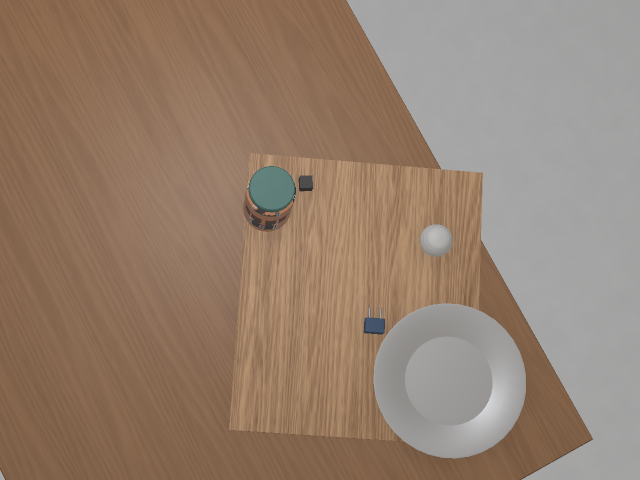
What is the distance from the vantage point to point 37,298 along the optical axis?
2227 mm

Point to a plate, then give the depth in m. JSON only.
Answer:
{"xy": [449, 380], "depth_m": 2.259}

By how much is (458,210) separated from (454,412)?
14.11 inches

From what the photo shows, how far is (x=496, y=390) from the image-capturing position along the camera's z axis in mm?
2262

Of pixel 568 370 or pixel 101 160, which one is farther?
pixel 568 370

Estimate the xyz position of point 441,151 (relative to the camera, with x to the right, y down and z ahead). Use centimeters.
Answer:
(29.9, -21.8, 322.9)

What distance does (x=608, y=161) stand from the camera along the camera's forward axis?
3267 mm

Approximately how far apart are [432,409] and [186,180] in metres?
0.58

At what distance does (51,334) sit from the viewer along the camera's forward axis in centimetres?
221.6

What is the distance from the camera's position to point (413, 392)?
2249mm

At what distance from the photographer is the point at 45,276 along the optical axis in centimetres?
223.6

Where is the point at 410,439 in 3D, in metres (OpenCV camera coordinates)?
(0.153, 0.337, 2.219)

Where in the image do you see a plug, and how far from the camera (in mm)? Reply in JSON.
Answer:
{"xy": [374, 324], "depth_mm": 2253}

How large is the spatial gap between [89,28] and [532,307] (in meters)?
1.35

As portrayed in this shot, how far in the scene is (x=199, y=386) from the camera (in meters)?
2.22

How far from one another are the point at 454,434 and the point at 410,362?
143mm

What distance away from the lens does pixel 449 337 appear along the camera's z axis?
7.469 feet

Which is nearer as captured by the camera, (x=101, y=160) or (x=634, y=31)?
(x=101, y=160)

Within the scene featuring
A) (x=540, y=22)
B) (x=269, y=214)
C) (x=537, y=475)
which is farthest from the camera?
(x=540, y=22)
